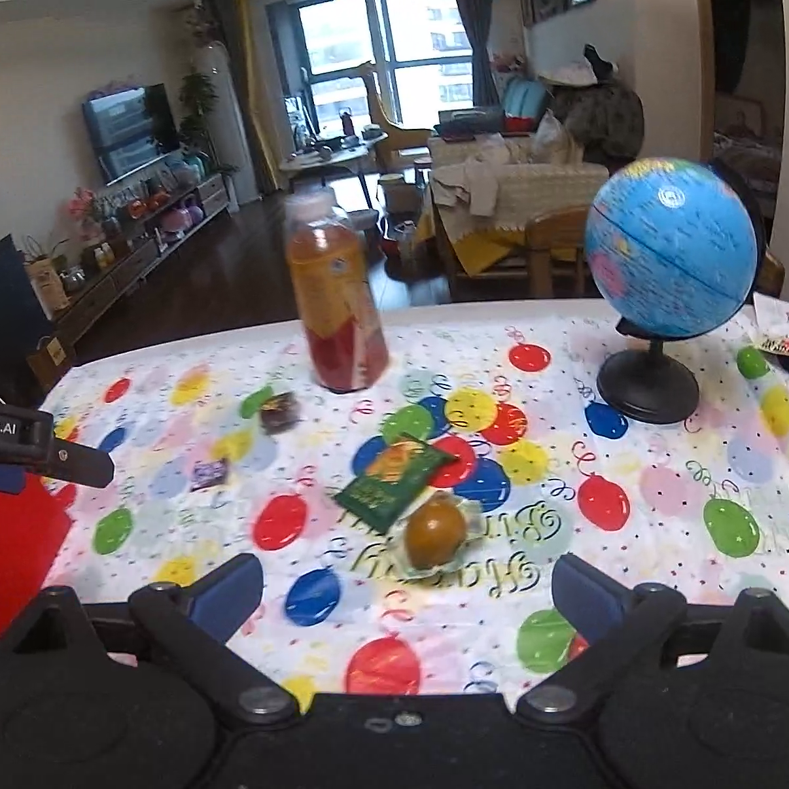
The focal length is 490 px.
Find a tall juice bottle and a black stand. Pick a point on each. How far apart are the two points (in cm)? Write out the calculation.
Tall juice bottle: at (342, 308), depth ≈ 39.7 cm
Black stand: at (649, 386), depth ≈ 38.4 cm
Difference across the image ≈ 27.1 cm
Depth difference = 39.7 − 38.4 = 1.3 cm
Total distance = √(difference across the image² + depth difference²) = √(27.1² + 1.3²) = 27.1 cm
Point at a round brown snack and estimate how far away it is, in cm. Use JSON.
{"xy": [436, 528], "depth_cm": 29.8}
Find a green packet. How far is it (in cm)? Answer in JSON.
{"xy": [398, 481], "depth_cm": 35.1}
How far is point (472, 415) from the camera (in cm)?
40.7
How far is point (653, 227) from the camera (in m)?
0.263
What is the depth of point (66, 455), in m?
0.182
